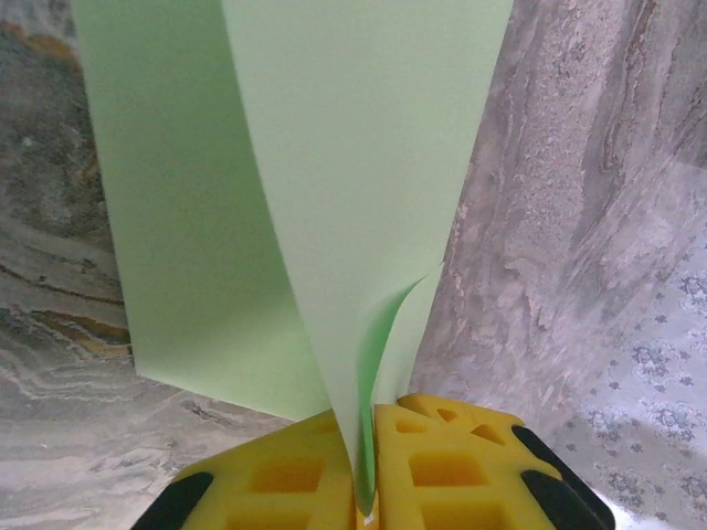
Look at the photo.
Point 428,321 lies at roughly 16.8 cm from the camera.
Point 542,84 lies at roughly 13.9 cm from the camera.
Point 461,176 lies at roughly 13.4 cm from the camera.
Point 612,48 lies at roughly 15.7 cm from the camera.
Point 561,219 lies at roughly 20.6 cm from the camera.
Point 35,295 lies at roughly 7.1 cm from the camera.
